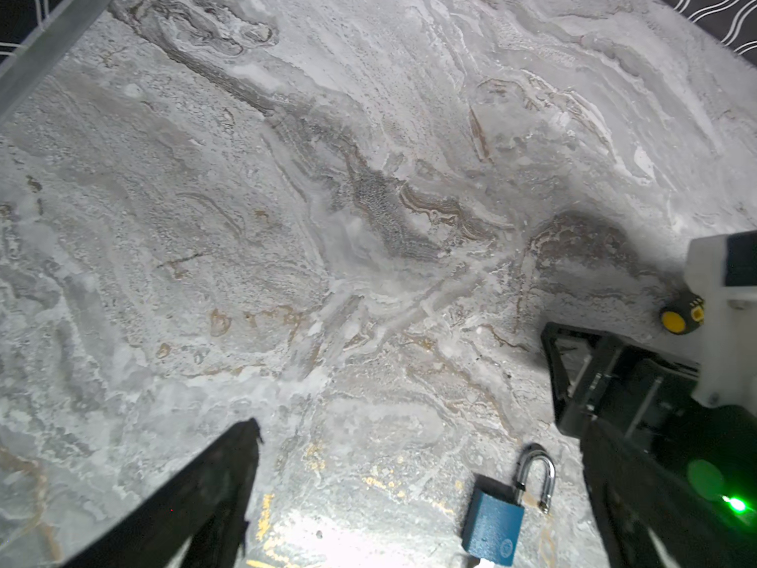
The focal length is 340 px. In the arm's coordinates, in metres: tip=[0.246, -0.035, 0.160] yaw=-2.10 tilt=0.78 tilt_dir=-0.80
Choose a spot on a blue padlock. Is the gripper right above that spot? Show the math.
Blue padlock: at (492, 529)
Spot straight below the gripper: (363, 394)
Gap right in the image: about 0.088 m
Gap up in the image: about -0.082 m
Image right, in the arm's axes = (cos(yaw), sin(yaw)) = (cos(-2.10), sin(-2.10)) = (-0.505, -0.863)
Image up, in the arm's axes = (-sin(yaw), cos(yaw)) = (0.863, -0.505)
Move = gap right * image right + gap up * image up = 0.088 * (-0.505, -0.863) + (-0.082) * (0.863, -0.505) = (-0.115, -0.035) m
New position = tip + move = (0.246, -0.035) + (-0.115, -0.035) = (0.131, -0.070) m
Length of the move = sqrt((-0.115)^2 + (-0.035)^2) = 0.120 m
Lined up (within 0.02 m)? 0.120 >= 0.02, so no
